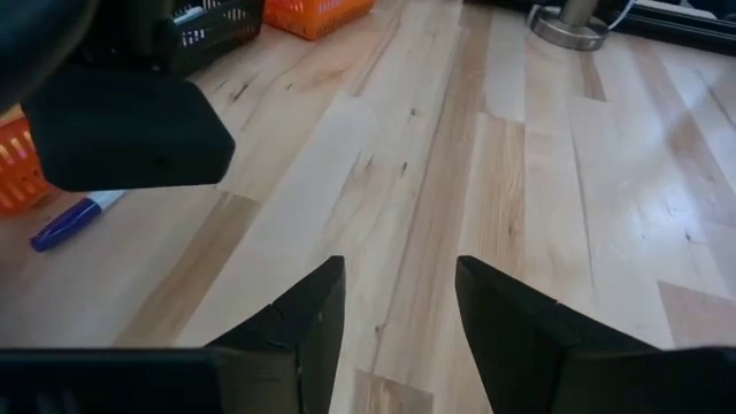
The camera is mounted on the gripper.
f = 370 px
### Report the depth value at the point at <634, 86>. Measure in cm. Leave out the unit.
42

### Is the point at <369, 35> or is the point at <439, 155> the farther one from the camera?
point at <369, 35>

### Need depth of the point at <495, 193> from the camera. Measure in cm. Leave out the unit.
28

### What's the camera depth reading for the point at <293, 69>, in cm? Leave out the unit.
37

